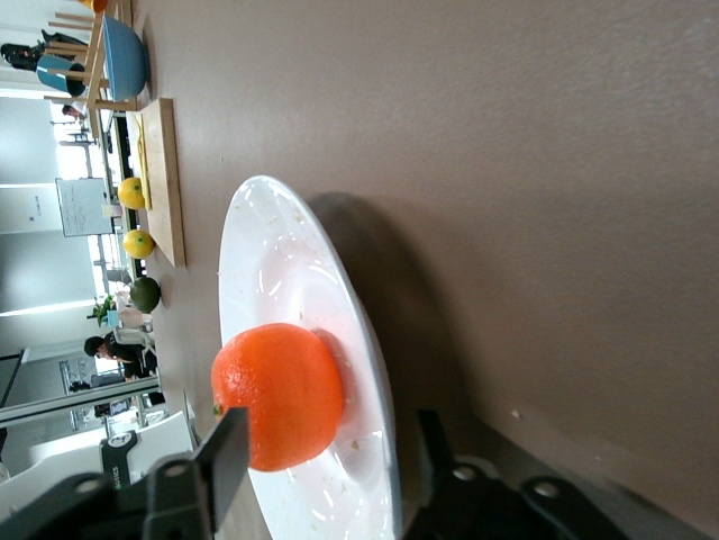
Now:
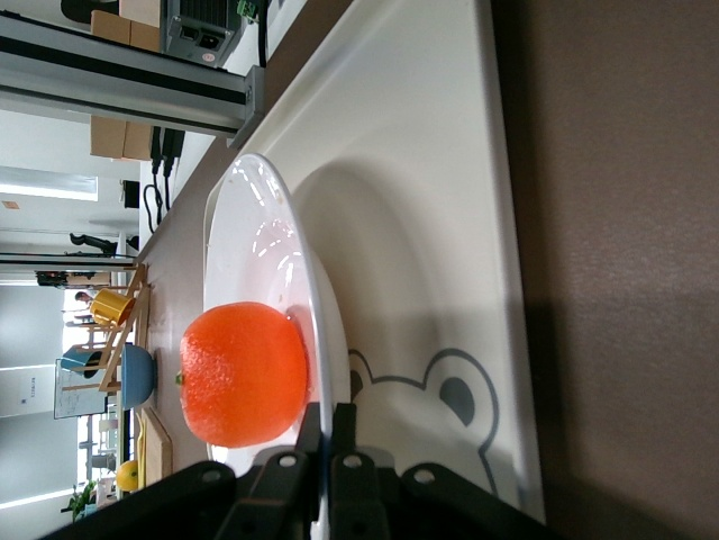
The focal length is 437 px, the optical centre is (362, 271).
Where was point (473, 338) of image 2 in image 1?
out of view
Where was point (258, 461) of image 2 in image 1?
moved
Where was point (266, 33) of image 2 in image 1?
out of view
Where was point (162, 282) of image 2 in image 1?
out of view
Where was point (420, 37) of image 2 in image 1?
out of view
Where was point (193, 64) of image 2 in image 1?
out of view
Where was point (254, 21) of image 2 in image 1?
out of view
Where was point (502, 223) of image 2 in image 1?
out of view
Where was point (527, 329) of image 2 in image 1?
out of view
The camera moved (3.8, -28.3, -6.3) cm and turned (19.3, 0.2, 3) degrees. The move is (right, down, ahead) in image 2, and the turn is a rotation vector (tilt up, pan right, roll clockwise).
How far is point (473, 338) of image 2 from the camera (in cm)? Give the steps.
In image 1: out of view, so can't triangulate
Depth ≈ 14.3 cm
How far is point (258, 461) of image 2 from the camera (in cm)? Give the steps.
In image 1: it moved, so can't triangulate
Depth ≈ 12.5 cm
